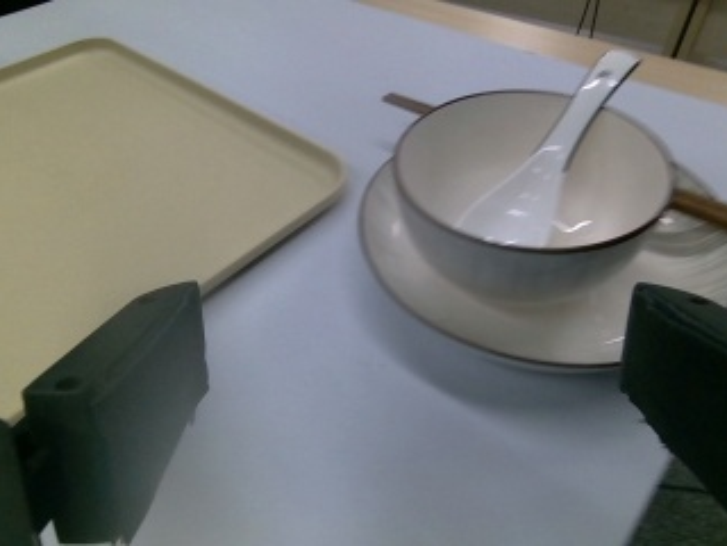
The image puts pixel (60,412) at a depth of 6 centimetres.
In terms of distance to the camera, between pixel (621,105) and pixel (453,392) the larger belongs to pixel (621,105).
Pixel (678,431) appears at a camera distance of 8 centimetres.
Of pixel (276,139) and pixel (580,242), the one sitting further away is pixel (276,139).
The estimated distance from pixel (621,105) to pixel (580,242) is 20 centimetres.
